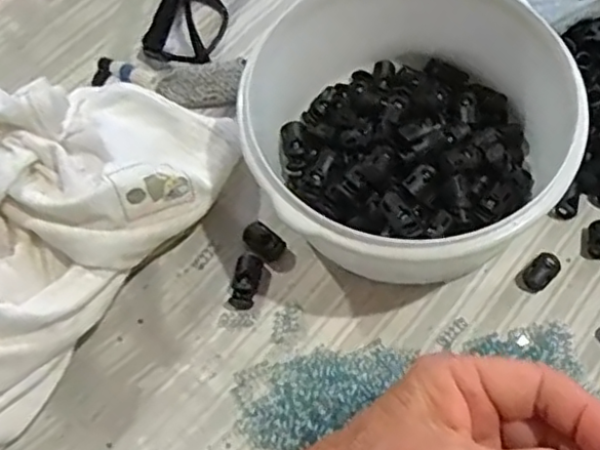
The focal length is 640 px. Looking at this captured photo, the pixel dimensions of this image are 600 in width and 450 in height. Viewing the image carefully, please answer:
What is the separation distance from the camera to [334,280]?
0.346m

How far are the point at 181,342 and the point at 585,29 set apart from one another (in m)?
0.287

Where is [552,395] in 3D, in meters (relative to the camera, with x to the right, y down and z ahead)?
(0.093, 0.063, 0.226)

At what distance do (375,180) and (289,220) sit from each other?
0.223ft

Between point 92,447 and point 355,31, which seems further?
point 355,31

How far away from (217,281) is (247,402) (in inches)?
2.64

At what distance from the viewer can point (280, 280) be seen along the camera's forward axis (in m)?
0.348

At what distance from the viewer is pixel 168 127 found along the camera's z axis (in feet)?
1.217

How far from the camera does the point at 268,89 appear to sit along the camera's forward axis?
338 millimetres

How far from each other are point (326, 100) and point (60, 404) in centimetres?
21.2

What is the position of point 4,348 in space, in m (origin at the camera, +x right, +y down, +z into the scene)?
(-0.125, 0.053, 0.302)

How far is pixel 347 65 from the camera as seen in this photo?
0.380 metres

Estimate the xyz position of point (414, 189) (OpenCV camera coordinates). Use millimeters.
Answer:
(60, -19, 331)

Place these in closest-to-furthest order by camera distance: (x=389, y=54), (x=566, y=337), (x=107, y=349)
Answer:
(x=566, y=337) < (x=107, y=349) < (x=389, y=54)

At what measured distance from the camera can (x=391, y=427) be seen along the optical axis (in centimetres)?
22.6

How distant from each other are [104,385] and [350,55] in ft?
0.724

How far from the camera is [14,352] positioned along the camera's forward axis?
30.4 centimetres

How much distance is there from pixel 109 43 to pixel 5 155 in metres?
0.128

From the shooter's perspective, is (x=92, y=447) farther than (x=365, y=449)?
Yes

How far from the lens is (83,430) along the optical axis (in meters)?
0.328

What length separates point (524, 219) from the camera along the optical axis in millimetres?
269

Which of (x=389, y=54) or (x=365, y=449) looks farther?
(x=389, y=54)

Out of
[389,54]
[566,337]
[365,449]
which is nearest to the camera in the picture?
[365,449]
